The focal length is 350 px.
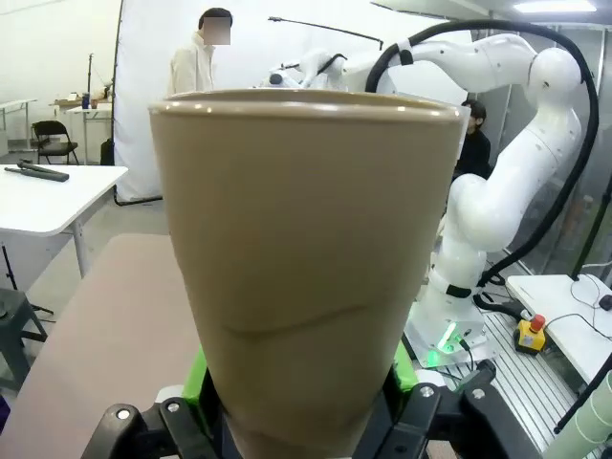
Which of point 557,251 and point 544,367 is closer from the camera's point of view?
point 544,367

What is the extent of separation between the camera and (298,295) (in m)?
0.068

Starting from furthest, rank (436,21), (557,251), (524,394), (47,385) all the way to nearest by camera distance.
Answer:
(436,21), (557,251), (524,394), (47,385)

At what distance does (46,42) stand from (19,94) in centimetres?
81.4

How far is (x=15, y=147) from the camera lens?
351.0cm

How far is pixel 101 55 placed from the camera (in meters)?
3.085

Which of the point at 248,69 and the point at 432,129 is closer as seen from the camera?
the point at 432,129

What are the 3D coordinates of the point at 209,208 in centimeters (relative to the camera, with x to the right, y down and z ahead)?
(-1.7, -0.4, 6.1)

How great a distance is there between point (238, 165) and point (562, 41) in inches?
30.58

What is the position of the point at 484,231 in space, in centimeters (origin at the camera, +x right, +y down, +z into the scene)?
(33.9, -0.3, 59.1)

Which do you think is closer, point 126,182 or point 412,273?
point 412,273

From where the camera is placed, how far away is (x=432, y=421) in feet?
0.266

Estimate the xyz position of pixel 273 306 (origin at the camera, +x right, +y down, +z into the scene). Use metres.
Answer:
(-0.006, 0.015, 0.070)

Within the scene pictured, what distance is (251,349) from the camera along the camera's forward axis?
0.078 meters

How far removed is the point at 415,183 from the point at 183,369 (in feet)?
1.561

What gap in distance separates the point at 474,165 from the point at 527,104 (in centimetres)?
122.8

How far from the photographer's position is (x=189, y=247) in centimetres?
7.0

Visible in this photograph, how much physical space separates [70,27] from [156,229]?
2905 mm

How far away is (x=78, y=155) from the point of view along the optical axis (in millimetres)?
3043

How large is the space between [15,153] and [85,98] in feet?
6.616

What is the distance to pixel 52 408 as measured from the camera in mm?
323

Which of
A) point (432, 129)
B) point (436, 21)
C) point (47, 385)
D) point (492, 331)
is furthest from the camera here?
point (436, 21)

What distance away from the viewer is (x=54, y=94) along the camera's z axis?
3197 mm
